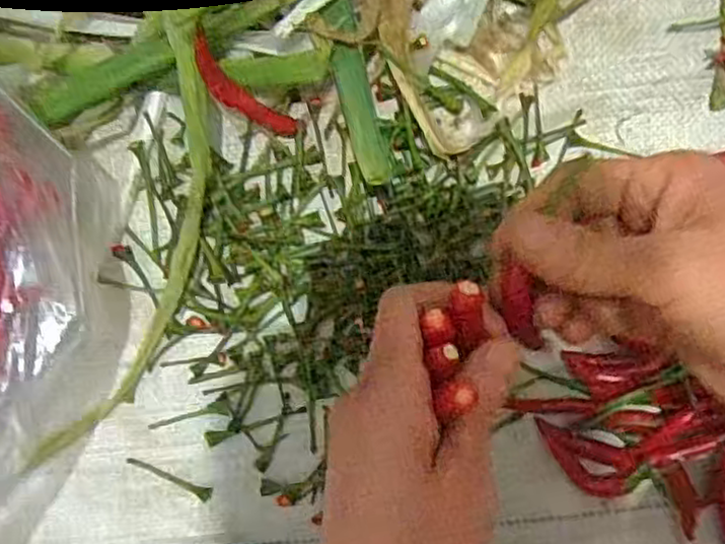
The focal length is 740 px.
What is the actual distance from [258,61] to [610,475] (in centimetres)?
27.3

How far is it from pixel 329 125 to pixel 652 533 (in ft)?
0.903

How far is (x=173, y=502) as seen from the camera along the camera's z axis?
39.9 cm

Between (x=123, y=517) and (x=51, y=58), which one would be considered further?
(x=123, y=517)

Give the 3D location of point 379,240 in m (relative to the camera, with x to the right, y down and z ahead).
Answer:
(0.009, -0.016, 0.380)

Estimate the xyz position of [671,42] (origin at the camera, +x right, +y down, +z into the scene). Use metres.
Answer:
(0.156, -0.116, 0.377)

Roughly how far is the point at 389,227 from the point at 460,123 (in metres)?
0.063

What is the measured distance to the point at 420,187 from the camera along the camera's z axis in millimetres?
376

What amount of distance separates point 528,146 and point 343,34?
0.113 m

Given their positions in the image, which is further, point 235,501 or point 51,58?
point 235,501

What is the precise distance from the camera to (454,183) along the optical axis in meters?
0.379

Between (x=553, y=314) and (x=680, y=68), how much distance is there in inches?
8.08

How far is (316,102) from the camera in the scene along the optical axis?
37.8cm

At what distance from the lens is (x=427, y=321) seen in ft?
0.780

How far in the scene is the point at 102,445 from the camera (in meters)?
0.396

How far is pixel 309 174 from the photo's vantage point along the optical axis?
38.1 cm

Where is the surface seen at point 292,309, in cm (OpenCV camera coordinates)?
(-3.6, 1.9, 38.7)

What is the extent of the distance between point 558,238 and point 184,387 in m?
0.236

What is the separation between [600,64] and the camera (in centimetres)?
37.7

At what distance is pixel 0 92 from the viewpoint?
32.0cm
